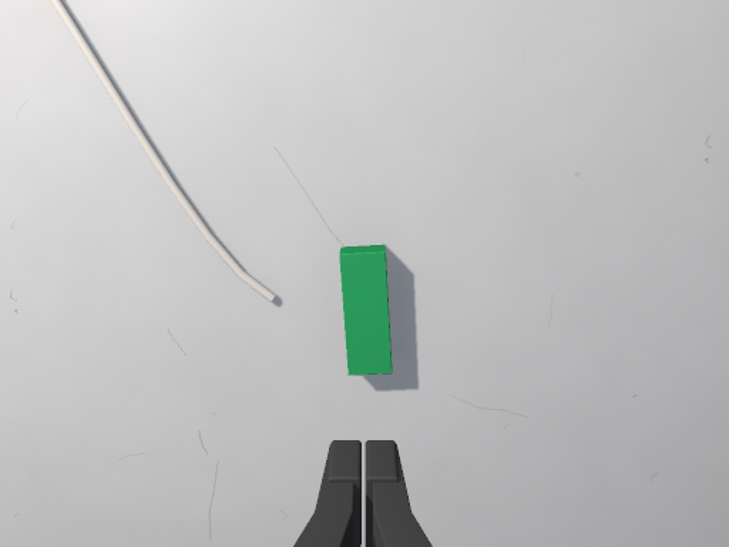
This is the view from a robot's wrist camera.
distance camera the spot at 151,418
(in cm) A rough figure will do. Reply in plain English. 34 centimeters from the camera.
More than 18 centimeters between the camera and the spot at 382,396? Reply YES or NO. YES.
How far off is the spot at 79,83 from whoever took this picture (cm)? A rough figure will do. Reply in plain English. Its depth is about 29 centimeters.
